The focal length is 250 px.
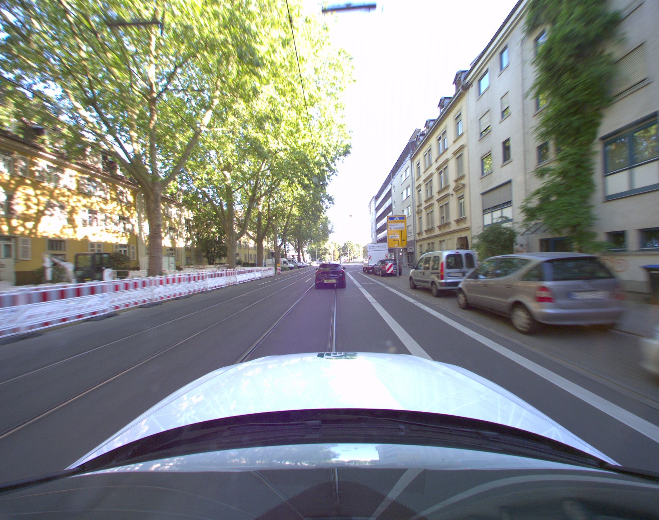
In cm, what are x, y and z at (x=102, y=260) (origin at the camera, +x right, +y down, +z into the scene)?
(-1358, 10, 1448)

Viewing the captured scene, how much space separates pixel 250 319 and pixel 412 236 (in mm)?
30359

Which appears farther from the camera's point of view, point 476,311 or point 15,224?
point 15,224

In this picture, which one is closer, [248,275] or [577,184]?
[577,184]

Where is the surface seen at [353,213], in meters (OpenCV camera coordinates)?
(1.69, -3.97, 22.11)

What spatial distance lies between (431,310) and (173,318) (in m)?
7.64

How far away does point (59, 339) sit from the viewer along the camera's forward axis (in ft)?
18.1

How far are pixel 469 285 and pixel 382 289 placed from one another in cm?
583

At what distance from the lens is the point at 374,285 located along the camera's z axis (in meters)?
14.5

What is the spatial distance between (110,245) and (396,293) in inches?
1111

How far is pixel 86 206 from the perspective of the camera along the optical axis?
21967 millimetres

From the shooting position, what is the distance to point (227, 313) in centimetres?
767

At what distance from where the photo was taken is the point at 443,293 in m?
9.01

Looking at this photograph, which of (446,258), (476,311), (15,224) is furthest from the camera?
(15,224)

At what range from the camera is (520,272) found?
5.04 metres

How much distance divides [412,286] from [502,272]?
21.4 feet

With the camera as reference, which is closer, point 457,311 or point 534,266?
point 534,266

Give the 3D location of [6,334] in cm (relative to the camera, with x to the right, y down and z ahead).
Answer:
(-732, 167, 551)

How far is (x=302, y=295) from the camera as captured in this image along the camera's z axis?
35.6 ft

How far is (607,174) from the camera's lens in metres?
9.43

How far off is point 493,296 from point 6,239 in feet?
92.8

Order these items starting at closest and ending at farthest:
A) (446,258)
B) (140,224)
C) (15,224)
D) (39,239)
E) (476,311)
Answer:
(476,311) → (446,258) → (15,224) → (39,239) → (140,224)

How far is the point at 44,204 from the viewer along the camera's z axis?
61.7 feet
